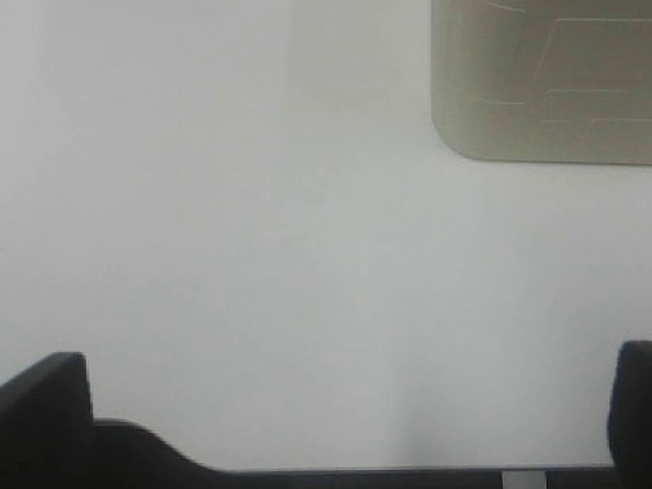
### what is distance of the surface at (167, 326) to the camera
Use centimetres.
30.6 cm

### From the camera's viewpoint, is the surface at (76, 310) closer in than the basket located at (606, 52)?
nope

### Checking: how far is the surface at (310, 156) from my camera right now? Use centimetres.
33.6 cm

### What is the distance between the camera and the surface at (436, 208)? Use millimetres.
322 mm

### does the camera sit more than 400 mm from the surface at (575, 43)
nope

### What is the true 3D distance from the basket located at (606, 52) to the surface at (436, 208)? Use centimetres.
10.7 cm

